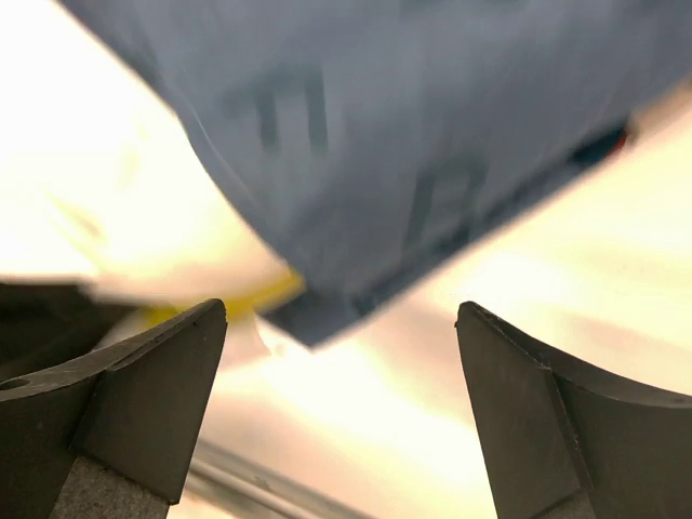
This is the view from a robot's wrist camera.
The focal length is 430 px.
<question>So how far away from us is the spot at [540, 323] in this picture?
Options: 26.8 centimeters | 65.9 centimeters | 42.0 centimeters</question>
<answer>26.8 centimeters</answer>
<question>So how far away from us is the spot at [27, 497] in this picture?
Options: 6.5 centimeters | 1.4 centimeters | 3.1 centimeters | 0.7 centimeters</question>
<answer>6.5 centimeters</answer>
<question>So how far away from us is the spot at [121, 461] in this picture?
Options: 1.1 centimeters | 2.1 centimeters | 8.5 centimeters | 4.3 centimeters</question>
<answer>8.5 centimeters</answer>
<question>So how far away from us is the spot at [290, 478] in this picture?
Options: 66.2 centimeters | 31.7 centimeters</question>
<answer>31.7 centimeters</answer>
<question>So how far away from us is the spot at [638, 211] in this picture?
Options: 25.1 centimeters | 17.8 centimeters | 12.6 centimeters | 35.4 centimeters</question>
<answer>25.1 centimeters</answer>
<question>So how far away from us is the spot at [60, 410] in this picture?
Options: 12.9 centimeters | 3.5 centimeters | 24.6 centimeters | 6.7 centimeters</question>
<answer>6.7 centimeters</answer>
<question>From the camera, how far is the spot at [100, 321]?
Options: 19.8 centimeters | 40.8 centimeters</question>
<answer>19.8 centimeters</answer>
